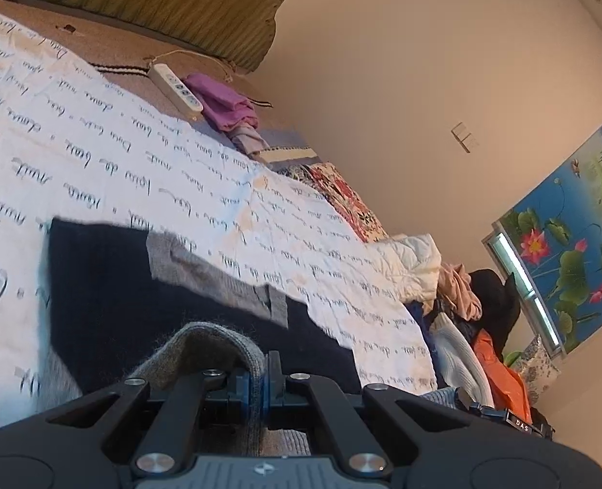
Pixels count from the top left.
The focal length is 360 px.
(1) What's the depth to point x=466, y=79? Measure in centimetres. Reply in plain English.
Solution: In camera coordinates, point x=466, y=79 has a depth of 183.2 cm.
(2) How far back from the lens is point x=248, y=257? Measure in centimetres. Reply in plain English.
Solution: The range from the camera to point x=248, y=257 is 48.4 cm.
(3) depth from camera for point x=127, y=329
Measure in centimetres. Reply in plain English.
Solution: Seen from the camera, point x=127, y=329 lies at a depth of 24.5 cm.
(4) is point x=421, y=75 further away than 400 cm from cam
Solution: no
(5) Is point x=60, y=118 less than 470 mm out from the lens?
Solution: yes
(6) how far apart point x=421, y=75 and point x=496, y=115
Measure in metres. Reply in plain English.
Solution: A string stretched from point x=421, y=75 to point x=496, y=115 would measure 0.507 m.
